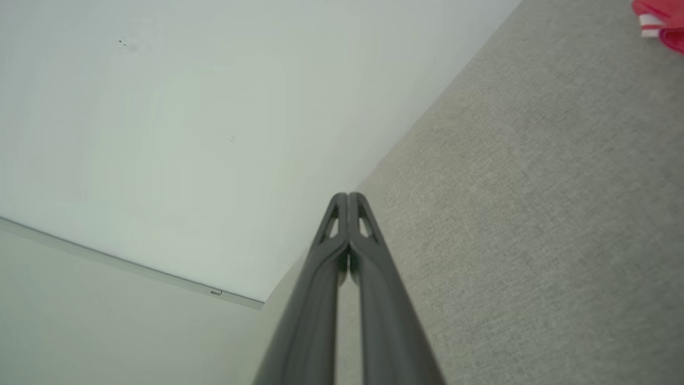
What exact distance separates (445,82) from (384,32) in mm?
156

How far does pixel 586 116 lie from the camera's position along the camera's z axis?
18.0cm

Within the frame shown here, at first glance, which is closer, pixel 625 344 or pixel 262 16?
pixel 625 344

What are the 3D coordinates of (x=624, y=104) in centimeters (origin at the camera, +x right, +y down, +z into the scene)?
(17.4, -5.4, 16.2)

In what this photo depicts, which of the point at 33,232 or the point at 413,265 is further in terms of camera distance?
the point at 33,232

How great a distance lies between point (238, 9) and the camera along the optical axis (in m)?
0.499

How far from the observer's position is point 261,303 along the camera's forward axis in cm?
111.2

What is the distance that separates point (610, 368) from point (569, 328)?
2.3 cm

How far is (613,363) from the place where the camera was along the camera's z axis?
124 millimetres

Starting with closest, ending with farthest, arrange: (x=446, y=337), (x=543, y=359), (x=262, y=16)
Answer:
(x=543, y=359) < (x=446, y=337) < (x=262, y=16)

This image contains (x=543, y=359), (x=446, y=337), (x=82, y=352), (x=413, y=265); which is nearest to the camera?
(x=543, y=359)

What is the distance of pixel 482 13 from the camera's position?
47.9 centimetres

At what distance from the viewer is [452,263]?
227 mm

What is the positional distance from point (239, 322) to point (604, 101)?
120.0cm

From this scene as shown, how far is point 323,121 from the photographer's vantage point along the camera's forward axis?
62.1 centimetres

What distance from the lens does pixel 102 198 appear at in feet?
2.626

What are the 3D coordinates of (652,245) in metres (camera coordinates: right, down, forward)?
(0.151, 0.026, 0.127)

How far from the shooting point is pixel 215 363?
0.936m

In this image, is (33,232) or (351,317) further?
(33,232)

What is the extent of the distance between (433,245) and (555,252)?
101 mm

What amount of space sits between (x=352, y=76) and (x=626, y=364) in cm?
55.0

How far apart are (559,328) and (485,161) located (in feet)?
0.458

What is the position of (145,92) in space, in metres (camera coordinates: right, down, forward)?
(-0.432, -0.219, 0.603)
